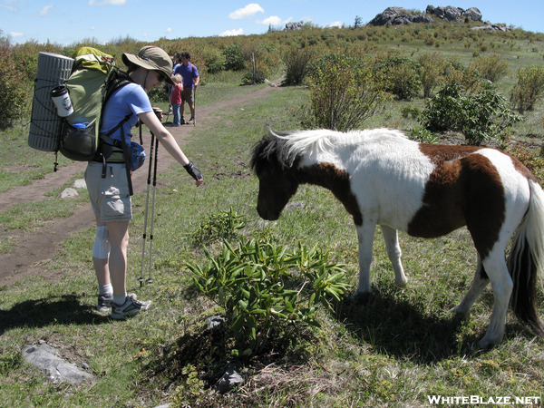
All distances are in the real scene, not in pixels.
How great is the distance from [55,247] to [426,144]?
16.2ft

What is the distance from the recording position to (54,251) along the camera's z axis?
4.86 meters

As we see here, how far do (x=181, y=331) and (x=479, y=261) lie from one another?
276 centimetres

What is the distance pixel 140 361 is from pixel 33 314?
133 cm

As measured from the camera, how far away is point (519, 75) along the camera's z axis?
13.0m

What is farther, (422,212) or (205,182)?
(205,182)

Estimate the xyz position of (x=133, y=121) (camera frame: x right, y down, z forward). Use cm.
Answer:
(-120, -71, 306)

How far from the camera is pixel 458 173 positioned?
2.92 m

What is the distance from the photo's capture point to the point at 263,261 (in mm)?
2609

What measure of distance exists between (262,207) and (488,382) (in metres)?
2.49

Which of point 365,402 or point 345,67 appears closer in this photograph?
point 365,402

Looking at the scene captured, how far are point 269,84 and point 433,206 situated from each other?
22660 mm

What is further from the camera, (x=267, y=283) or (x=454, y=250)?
(x=454, y=250)

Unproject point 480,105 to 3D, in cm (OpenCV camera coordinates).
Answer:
(468, -221, 794)

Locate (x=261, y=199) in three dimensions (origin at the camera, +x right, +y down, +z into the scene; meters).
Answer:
(-0.12, -0.06, 3.89)

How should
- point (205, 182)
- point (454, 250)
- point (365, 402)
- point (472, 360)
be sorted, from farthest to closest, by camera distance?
point (205, 182)
point (454, 250)
point (472, 360)
point (365, 402)

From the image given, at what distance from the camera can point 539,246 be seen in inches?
110

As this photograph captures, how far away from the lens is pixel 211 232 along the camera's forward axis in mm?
4863

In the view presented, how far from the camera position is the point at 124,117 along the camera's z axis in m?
3.01

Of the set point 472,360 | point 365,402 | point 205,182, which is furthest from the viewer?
point 205,182

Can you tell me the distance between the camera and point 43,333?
303 cm

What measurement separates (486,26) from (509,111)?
62757 mm

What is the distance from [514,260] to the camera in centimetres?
298
